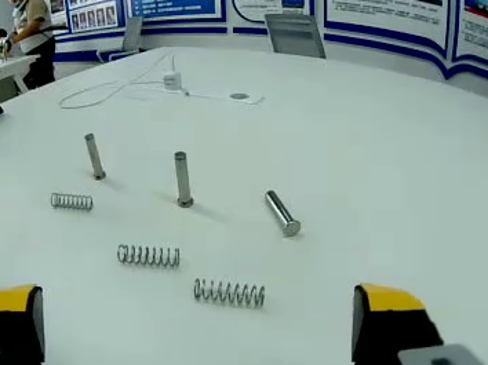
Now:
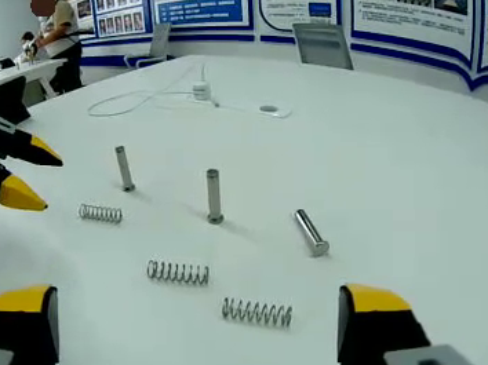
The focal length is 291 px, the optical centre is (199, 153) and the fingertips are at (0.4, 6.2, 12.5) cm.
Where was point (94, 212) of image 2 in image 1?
[65, 201]
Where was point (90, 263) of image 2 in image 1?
[62, 251]
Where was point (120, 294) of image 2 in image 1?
[92, 279]
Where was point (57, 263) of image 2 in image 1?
[31, 254]
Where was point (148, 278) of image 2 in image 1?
[119, 263]
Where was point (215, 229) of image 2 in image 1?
[186, 212]
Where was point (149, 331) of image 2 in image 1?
[122, 315]
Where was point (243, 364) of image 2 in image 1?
[217, 345]
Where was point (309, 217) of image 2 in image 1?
[279, 198]
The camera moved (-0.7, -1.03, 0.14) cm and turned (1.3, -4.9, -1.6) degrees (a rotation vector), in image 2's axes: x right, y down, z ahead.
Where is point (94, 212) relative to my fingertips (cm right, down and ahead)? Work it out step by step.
In image 1: (65, 201)
Lens distortion: too large to triangulate
Estimated depth ≈ 30.6 cm
Right of the camera ≈ -11.8 cm
Down from the camera ≈ 6.7 cm
From the fingertips = (right, down, depth) - fingertips = (-11.8, 6.7, 30.6) - (0.4, 6.2, 12.5) = (-12.2, 0.5, 18.1) cm
Between the fingers? no
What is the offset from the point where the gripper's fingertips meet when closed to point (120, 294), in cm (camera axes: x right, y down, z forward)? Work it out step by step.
In image 1: (92, 279)
Lens distortion: too large to triangulate
Estimated depth ≈ 21.6 cm
Right of the camera ≈ -6.6 cm
Down from the camera ≈ 11.8 cm
From the fingertips = (right, down, depth) - fingertips = (-6.6, 11.8, 21.6) - (0.4, 6.2, 12.5) = (-7.0, 5.6, 9.1) cm
Between the fingers? no
